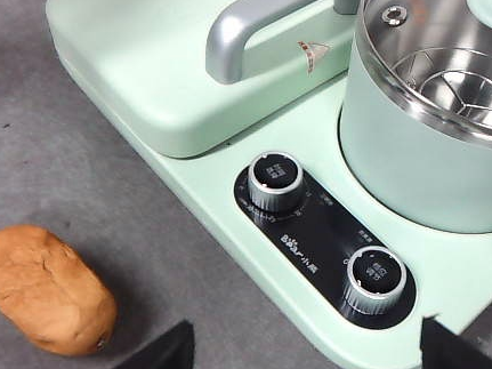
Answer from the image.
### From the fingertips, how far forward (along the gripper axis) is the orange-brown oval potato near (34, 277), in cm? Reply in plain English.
The remaining forward travel before the fingers are even with the orange-brown oval potato near (34, 277) is 15.8 centimeters.

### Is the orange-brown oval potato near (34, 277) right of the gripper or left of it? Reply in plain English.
Horizontally, the orange-brown oval potato near (34, 277) is offset from the gripper to the left.

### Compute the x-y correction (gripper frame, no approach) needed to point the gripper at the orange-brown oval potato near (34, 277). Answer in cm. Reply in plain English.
To center the orange-brown oval potato near (34, 277) on the tool axis, the gripper moves 15.5 centimeters to the left and 6.8 centimeters down.

